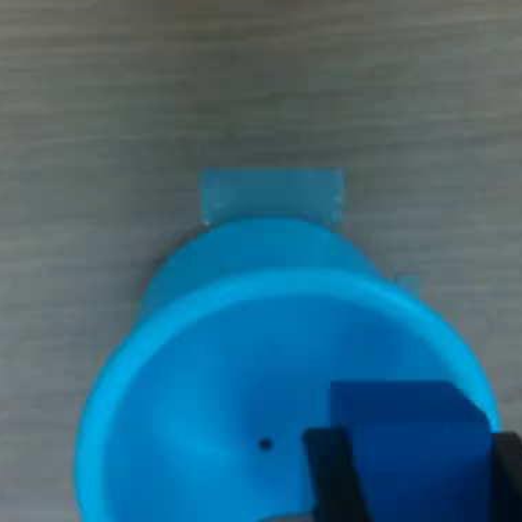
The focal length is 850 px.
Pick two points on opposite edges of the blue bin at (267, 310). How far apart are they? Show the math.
True size ~ 8.6 cm
Edges: (78, 446), (418, 302)
Size in pixels = sqrt((418 - 78)**2 + (446 - 302)**2) = 369 px
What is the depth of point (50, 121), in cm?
25.1
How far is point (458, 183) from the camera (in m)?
0.26
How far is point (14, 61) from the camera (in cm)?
24.7
